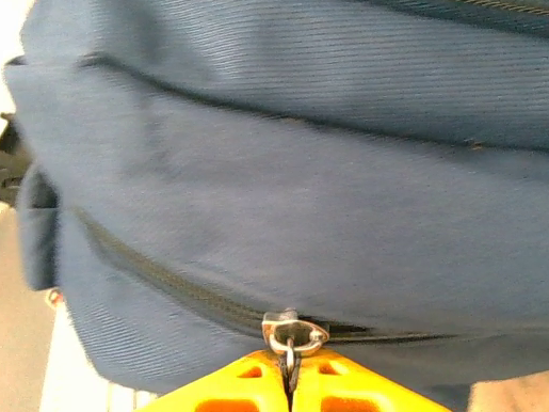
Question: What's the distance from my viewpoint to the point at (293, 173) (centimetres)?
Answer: 8.0

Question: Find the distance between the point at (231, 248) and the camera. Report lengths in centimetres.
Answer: 8.4

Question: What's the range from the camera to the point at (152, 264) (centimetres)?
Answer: 9.3

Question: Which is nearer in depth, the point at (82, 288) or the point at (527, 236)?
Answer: point at (527, 236)

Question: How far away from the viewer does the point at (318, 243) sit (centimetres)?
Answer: 7.9

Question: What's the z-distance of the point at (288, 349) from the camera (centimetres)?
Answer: 8.3

